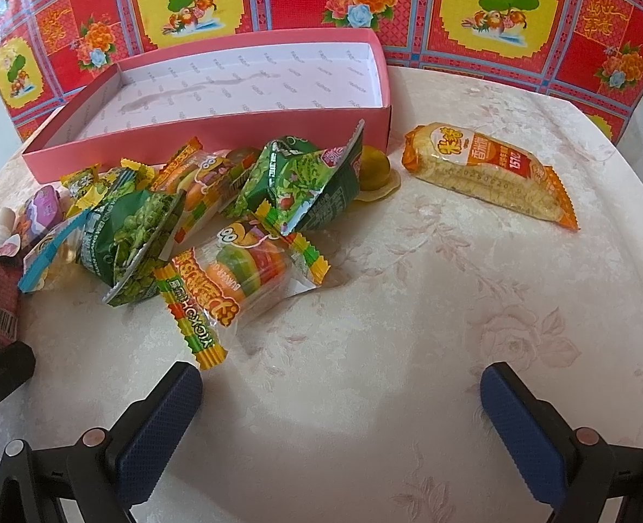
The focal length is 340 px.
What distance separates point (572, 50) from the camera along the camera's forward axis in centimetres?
21.3

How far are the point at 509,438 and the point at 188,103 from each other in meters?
0.293

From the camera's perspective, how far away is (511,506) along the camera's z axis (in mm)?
78

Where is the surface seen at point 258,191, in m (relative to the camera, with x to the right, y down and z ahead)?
(-0.026, -0.029, 0.134)

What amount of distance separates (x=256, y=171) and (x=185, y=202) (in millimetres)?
34

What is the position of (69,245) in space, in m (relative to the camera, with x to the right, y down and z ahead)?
(-0.119, -0.008, 0.124)

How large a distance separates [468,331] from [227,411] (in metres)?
0.095

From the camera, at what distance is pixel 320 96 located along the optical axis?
227mm

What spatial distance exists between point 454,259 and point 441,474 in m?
0.090

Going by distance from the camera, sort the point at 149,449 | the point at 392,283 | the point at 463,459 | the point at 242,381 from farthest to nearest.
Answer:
the point at 392,283 > the point at 242,381 > the point at 463,459 > the point at 149,449

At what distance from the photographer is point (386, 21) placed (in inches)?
9.59

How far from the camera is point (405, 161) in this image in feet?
0.537

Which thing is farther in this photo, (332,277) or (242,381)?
(332,277)

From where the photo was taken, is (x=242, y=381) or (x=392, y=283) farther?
(x=392, y=283)

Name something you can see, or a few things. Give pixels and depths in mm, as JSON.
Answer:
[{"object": "orange cracker pack", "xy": [489, 171], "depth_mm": 146}]

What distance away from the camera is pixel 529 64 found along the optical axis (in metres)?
0.244

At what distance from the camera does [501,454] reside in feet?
0.294

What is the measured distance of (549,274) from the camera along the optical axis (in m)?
0.131
